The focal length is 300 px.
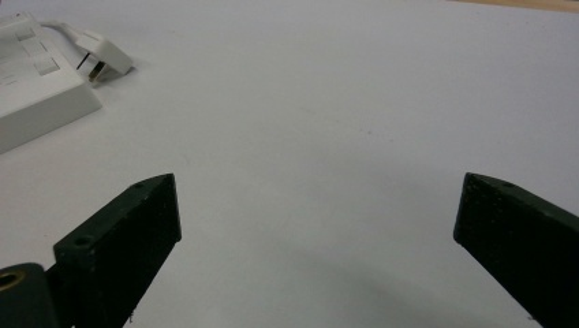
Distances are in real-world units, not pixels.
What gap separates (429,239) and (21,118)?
0.267 metres

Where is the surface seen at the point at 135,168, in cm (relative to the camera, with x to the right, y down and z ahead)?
(-9.7, 0.3, 18.8)

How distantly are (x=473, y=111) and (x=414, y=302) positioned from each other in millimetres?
140

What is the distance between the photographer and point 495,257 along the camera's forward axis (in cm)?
7.9

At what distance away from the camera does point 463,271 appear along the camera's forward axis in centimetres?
13.0

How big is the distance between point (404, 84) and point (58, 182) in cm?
24.7

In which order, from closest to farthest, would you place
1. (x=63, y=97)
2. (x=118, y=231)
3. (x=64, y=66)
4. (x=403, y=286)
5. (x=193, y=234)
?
(x=118, y=231), (x=403, y=286), (x=193, y=234), (x=63, y=97), (x=64, y=66)

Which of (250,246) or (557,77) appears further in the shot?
(557,77)

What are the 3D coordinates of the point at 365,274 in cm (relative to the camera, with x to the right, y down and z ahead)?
(3.4, 5.0, 13.3)

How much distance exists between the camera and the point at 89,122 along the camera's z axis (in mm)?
224

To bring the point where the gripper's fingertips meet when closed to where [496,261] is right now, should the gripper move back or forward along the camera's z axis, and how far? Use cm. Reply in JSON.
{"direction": "back", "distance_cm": 3.4}

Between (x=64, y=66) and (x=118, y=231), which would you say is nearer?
(x=118, y=231)

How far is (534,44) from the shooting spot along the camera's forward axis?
0.820 ft

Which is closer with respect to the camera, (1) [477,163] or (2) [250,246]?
(2) [250,246]

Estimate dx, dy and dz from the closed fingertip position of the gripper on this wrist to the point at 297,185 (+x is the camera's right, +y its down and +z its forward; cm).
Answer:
(-0.4, 0.6, 5.7)

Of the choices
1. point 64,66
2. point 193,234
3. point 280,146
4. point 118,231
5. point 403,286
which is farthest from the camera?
point 64,66

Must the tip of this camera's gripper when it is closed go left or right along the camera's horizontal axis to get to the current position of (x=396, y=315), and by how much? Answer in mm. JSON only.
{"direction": "right", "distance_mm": 35}

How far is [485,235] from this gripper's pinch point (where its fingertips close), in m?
0.057

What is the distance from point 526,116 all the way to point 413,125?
7.4 cm

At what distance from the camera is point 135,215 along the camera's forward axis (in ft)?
0.234

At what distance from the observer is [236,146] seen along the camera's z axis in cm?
19.4

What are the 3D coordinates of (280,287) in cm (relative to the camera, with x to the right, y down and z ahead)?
(-0.4, 5.5, 13.2)

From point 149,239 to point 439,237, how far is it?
127mm

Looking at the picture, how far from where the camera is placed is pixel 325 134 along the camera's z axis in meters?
0.195

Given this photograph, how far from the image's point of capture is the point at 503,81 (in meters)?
0.219

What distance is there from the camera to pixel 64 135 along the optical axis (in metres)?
0.214

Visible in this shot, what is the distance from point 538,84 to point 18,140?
375 millimetres
